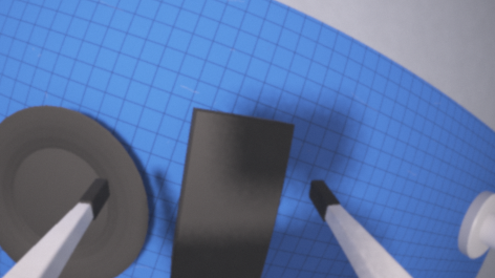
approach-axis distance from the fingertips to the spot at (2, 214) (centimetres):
4.9
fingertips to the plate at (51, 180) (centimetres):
14.4
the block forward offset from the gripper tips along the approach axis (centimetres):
4.2
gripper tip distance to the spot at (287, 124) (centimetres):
7.5
